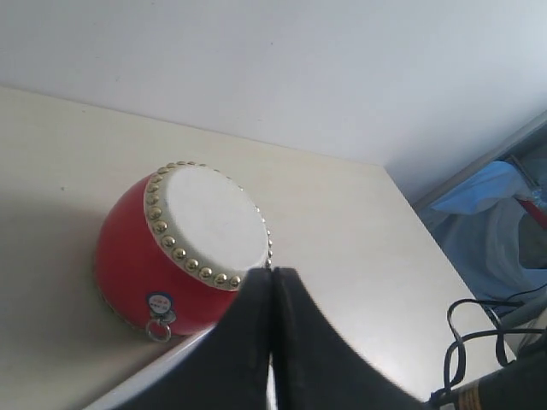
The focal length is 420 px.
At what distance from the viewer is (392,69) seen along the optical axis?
770 mm

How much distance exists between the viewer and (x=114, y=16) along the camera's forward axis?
442 millimetres

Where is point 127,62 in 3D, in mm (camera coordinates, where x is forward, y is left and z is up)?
(502, 172, 146)

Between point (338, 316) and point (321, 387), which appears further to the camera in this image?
point (338, 316)

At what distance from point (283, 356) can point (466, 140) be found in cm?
138.0

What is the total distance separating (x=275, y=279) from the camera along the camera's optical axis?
10.6cm

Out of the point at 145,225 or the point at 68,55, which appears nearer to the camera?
the point at 145,225

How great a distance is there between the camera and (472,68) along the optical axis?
2.983 feet

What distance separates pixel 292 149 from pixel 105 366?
595mm

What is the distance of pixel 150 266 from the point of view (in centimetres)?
31.9

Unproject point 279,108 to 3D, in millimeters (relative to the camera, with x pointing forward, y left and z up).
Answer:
(715, -11, 132)

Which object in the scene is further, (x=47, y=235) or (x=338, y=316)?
(x=338, y=316)

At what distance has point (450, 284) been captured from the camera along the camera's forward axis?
938mm

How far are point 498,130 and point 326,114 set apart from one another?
2.803ft

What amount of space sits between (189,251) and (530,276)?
1794mm

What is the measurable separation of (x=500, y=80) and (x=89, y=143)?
958 mm

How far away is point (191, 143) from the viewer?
0.630 meters

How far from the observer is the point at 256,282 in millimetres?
104

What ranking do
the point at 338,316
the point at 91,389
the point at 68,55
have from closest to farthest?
the point at 91,389, the point at 68,55, the point at 338,316

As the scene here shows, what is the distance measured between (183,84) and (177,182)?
0.848 ft

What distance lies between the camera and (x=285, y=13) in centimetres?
54.5

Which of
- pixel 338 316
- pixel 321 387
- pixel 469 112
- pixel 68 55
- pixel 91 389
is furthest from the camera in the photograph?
pixel 469 112

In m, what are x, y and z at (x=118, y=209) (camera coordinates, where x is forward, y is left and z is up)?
(0.352, 0.129, -0.020)
